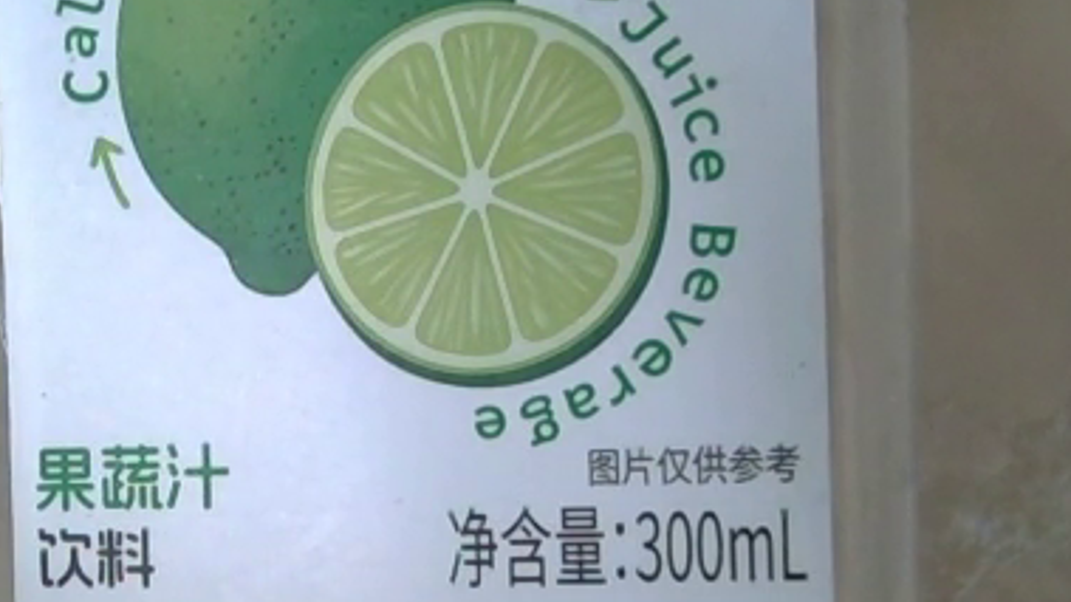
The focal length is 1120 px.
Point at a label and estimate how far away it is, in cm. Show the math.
Pixel: (397, 46)
Opposite edges: (10, 337), (824, 309)
Apparent span = √((824 − 10)² + (337 − 309)²) = 814 px
Physical span ≈ 5.1 cm
Depth = focal length × physical span ÷ apparent span = 1120 × 5.1 ÷ 814 = 7.0 cm
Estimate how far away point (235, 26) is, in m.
0.068
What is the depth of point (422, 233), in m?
0.068
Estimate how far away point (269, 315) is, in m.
0.069
